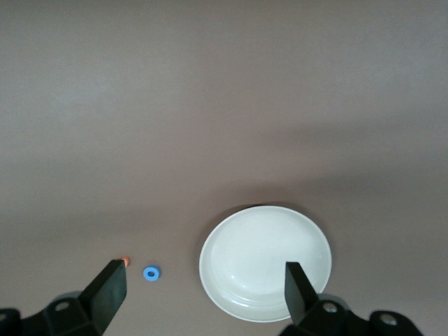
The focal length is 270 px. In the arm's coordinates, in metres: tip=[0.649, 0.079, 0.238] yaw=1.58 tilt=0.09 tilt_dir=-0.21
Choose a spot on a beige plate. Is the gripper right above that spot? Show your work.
Beige plate: at (265, 263)
Spot straight below the gripper: (219, 177)
Gap right in the picture: about 0.071 m
Gap up in the picture: about -0.141 m
Picture right, in the arm's axes = (cos(yaw), sin(yaw)) = (cos(1.58), sin(1.58)) = (-0.009, 1.000)
Picture up, in the arm's axes = (-sin(yaw), cos(yaw)) = (-1.000, -0.009)
Move = gap right * picture right + gap up * picture up = 0.071 * (-0.009, 1.000) + (-0.141) * (-1.000, -0.009) = (0.140, 0.072) m
Target = tip + move = (0.649, 0.079) + (0.140, 0.072) = (0.789, 0.151) m
Distance to move = sqrt(0.140^2 + 0.072^2) = 0.157 m
Lined up (within 0.02 m)? 0.157 >= 0.02, so no
